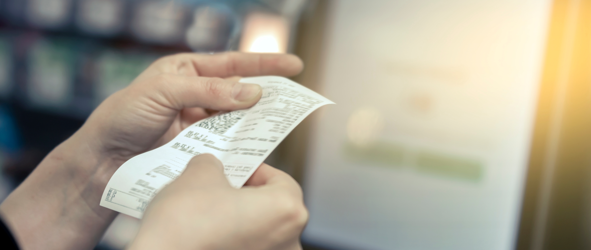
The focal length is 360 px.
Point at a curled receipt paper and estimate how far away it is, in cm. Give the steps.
Position in the image: (215, 140)
Opposite edges: (100, 204), (317, 94)
Size in pixels = √((317 - 100)² + (204 - 94)²) = 243 px
True size ≈ 15.5 cm
Distance from the camera = focal length × true size / size in pixels = 360 × 15.5 / 243 = 23.0 cm
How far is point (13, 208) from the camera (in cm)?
27.4
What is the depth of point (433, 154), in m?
0.347
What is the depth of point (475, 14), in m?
0.330
